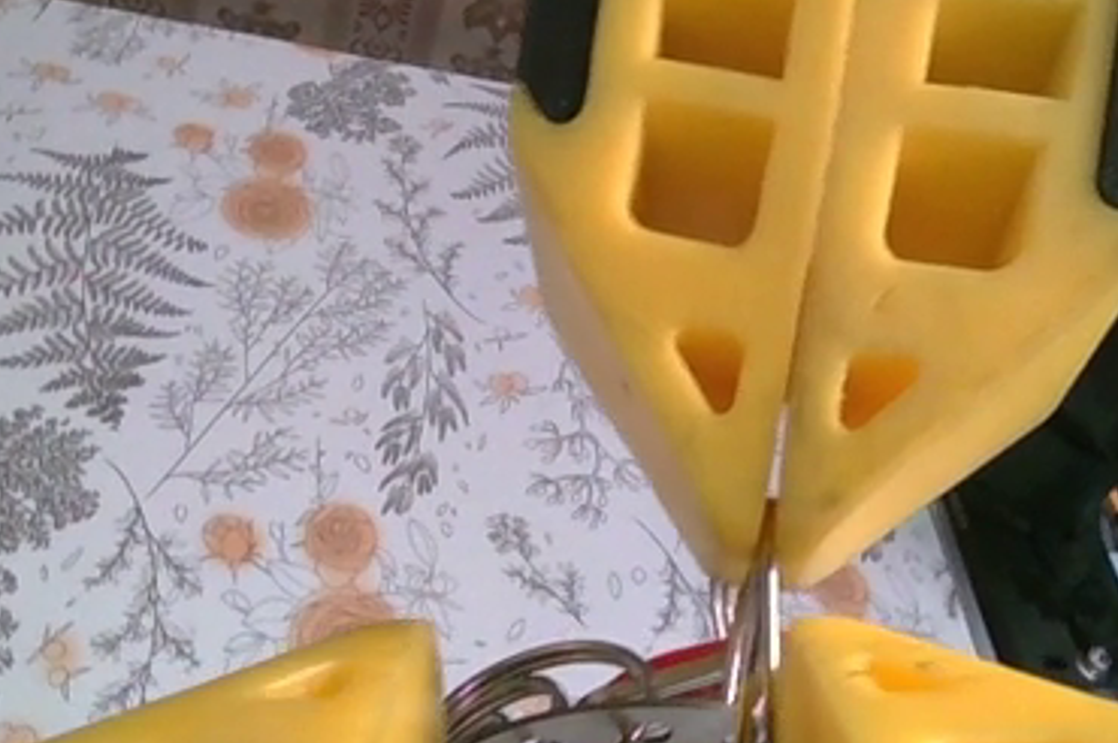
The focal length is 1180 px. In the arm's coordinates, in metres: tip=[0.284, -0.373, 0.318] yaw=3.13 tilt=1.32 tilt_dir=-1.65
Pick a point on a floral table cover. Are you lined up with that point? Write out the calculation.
Floral table cover: pixel (86, 357)
Where the gripper would land if lowered vertically: (613, 671)
Error right in the picture ≈ -0.133 m
Error up in the picture ≈ 0.270 m
Picture right, in the arm's axes = (cos(yaw), sin(yaw)) = (cos(3.13), sin(3.13)) = (-1.000, 0.012)
Picture up, in the arm's axes = (-sin(yaw), cos(yaw)) = (-0.012, -1.000)
Move = error right · picture right + error up · picture up = -0.133 · (-1.000, 0.012) + 0.270 · (-0.012, -1.000) = (0.130, -0.272) m
Goal = tip + move = (0.284, -0.373) + (0.130, -0.272) = (0.414, -0.645) m
Length of the move = √(0.130² + (-0.272)²) = 0.301 m
Lined up (within 0.02 m)? 0.301 ≥ 0.02, so no
